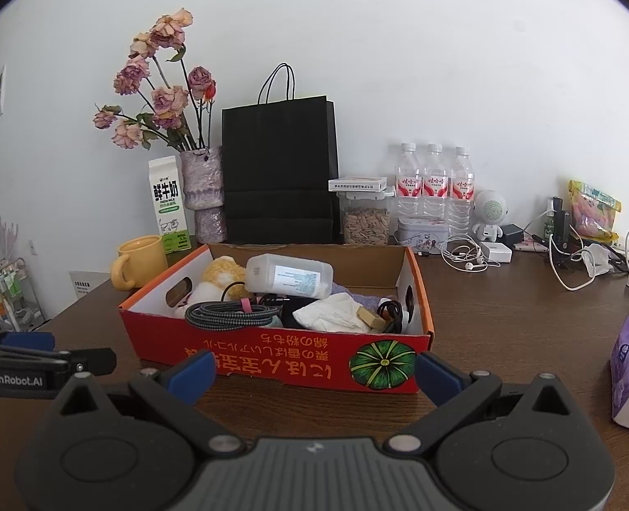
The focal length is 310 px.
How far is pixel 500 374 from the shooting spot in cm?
26.6

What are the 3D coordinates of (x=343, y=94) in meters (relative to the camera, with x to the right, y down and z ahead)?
(0.068, -0.385, 0.656)

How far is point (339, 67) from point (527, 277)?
616 mm

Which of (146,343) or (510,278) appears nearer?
(146,343)

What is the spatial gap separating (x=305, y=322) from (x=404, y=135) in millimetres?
550

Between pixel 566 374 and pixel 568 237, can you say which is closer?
pixel 566 374

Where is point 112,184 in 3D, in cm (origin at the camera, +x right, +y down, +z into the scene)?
(-69.7, -26.2, 87.8)

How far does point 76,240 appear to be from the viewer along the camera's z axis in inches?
40.06

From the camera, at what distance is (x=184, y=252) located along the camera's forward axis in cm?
70.0

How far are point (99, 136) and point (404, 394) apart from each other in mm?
1162

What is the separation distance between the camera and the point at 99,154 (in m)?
0.850

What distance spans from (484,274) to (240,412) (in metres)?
0.470

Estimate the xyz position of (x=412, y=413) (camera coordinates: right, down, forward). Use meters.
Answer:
(0.088, 0.139, 0.237)

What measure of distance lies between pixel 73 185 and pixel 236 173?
2.734ft

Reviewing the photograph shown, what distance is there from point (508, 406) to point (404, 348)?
17.2cm

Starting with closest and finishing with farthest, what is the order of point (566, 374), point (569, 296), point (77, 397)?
point (77, 397) → point (566, 374) → point (569, 296)

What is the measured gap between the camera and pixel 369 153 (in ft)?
2.285

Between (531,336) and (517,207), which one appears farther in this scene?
(517,207)

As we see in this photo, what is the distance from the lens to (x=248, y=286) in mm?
346

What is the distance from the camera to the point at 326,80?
652mm

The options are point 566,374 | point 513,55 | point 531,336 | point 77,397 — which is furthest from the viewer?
point 513,55

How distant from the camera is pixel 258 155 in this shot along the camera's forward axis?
0.646 metres

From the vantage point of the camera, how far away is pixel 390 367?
0.249m
